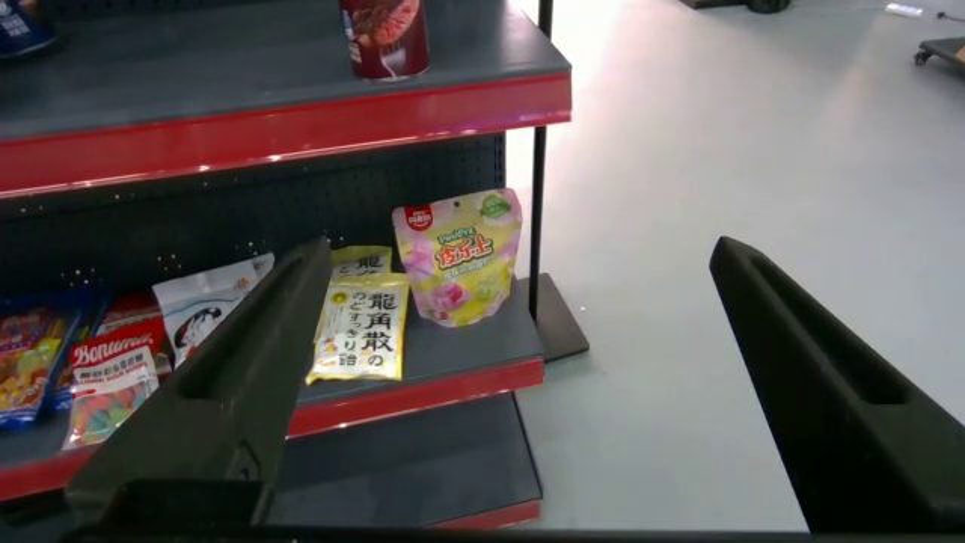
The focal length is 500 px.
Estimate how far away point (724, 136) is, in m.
2.038
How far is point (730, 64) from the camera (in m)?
2.434
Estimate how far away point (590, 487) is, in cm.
109.1
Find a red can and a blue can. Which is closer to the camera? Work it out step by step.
Red can: pixel (383, 23), depth ≈ 36.5 cm
Blue can: pixel (27, 32), depth ≈ 45.5 cm
Compare the depths: 36.5 < 45.5
Closer to the camera: red can
